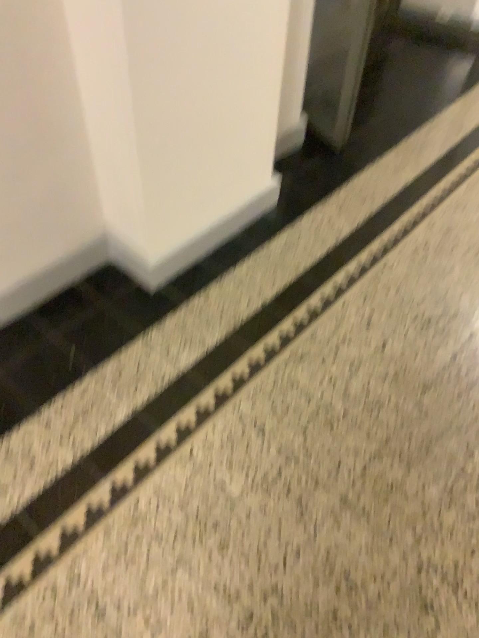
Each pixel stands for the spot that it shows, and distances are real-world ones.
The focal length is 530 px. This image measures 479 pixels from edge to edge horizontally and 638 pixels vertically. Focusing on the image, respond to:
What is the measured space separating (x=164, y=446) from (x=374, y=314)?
86cm

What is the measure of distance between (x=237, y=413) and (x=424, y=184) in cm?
134

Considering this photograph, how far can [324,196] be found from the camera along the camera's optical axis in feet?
6.96

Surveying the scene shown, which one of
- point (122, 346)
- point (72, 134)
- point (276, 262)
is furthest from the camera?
point (276, 262)

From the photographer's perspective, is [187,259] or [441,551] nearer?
[441,551]

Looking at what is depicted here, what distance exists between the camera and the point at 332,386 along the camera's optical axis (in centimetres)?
167

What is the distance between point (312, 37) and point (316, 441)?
1749mm

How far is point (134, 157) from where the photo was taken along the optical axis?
59.7 inches

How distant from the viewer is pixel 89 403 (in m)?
1.59

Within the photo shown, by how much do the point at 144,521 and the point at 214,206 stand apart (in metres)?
1.10

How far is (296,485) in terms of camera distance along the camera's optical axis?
56.5 inches

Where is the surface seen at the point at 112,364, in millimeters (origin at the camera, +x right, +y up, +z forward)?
(-413, -169, 1726)

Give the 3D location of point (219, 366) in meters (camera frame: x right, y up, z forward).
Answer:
(-0.06, -0.18, 1.76)

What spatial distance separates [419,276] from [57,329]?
51.6 inches

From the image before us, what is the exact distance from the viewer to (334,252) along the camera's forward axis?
200 centimetres

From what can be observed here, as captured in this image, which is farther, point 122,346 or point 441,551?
point 122,346

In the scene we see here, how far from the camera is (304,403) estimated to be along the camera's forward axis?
1625mm

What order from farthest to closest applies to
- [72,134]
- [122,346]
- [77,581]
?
[122,346], [72,134], [77,581]

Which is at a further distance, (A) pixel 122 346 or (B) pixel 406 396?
(A) pixel 122 346

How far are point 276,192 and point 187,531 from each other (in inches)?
53.3

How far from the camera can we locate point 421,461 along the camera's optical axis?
1.48 meters

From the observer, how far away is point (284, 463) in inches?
58.4

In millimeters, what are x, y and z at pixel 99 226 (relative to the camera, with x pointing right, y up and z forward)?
(-488, 301, 1856)
